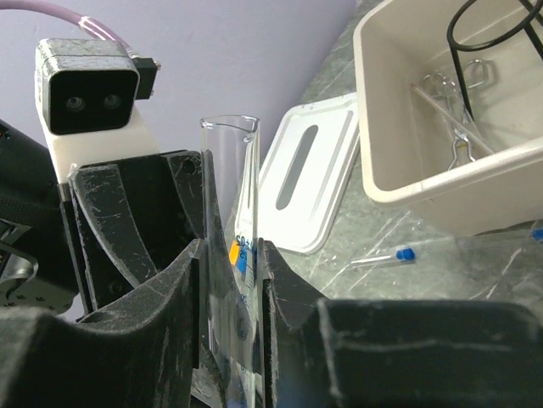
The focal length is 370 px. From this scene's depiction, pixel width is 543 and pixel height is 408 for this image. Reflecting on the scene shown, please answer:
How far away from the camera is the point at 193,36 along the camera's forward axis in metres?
0.656

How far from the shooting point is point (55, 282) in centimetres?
25.8

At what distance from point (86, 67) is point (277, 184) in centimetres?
52.2

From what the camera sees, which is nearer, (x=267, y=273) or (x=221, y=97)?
(x=267, y=273)

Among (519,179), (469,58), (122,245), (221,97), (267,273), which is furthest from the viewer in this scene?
(221,97)

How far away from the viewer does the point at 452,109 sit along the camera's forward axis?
0.478 meters

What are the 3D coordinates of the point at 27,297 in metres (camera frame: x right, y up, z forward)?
(-0.184, -0.070, 0.264)

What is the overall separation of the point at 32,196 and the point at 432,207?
12.23 inches

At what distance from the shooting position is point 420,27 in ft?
1.550

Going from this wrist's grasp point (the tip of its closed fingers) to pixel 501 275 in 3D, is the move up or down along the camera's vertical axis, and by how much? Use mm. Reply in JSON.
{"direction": "down", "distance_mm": 52}

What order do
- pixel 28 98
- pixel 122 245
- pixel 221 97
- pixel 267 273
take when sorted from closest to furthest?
1. pixel 267 273
2. pixel 122 245
3. pixel 28 98
4. pixel 221 97

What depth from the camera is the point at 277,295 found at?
0.088 metres

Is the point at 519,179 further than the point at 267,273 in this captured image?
Yes

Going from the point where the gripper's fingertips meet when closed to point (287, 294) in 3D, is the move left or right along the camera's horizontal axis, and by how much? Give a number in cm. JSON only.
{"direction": "right", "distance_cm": 1.9}

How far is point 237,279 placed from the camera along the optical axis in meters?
0.124

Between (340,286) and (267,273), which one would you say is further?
(340,286)

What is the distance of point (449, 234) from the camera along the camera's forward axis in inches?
16.73

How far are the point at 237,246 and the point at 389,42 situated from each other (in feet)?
1.492

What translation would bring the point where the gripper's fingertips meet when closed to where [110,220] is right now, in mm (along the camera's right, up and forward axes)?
(-60, 10, 19)

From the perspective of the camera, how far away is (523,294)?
1.149 feet

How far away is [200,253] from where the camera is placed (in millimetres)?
129

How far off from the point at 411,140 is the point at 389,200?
0.160 metres

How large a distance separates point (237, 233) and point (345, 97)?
57.7 centimetres

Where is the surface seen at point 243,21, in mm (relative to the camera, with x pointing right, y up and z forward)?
(-54, 348, 697)

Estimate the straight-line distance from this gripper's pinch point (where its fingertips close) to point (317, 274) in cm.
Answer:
40.1

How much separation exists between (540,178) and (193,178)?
26.4 cm

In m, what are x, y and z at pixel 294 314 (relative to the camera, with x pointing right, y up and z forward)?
(0.005, -0.022, 0.074)
